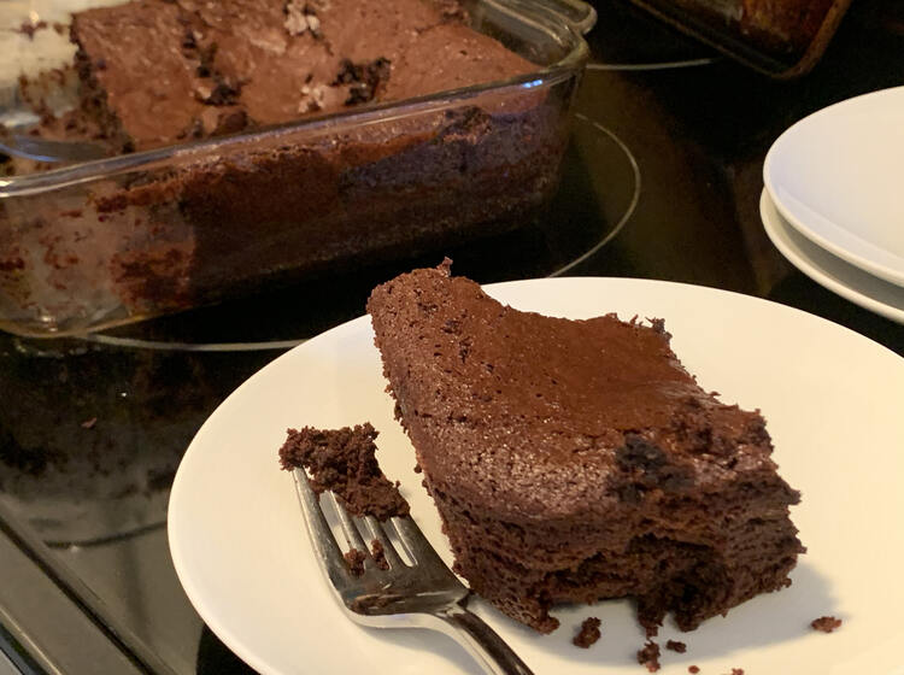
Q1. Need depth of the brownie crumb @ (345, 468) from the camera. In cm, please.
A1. It's about 31.2 centimetres away.

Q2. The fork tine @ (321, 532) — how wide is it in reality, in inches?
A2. About 0.2 inches, judging by the image.

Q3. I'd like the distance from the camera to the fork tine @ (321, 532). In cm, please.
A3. Maybe 29.6 centimetres.

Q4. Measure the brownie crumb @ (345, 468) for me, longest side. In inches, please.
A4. Roughly 1.3 inches at its longest.

